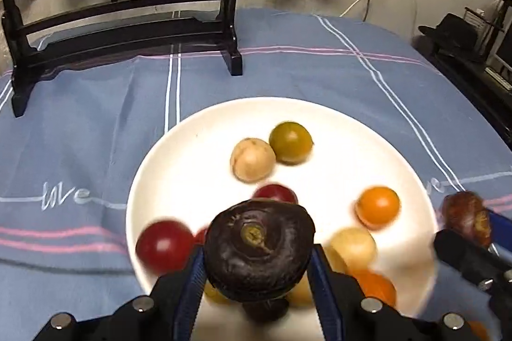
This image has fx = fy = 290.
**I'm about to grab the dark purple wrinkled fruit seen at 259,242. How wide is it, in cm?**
4.2cm

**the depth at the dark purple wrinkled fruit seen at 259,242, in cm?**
10.9cm

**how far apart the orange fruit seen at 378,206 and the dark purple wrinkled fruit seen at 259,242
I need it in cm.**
14.3cm

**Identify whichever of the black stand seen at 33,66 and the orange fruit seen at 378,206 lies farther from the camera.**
the black stand

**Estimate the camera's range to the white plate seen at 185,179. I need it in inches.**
9.6in

